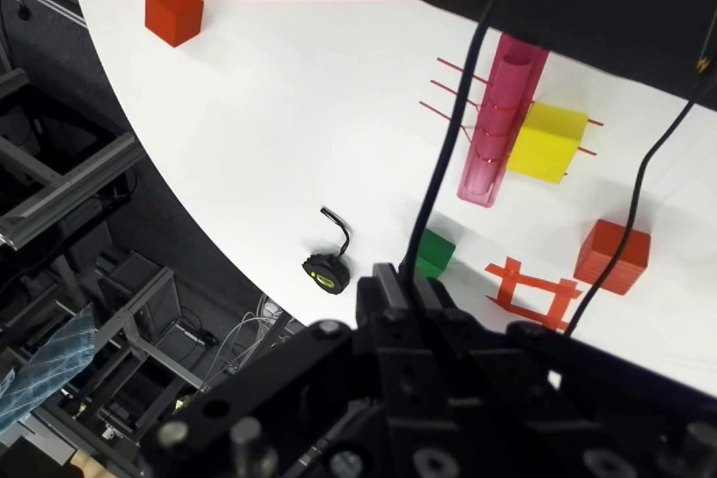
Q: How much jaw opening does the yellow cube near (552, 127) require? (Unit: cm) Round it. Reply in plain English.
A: From the image, the width of the yellow cube near (552, 127) is estimated at 5 cm.
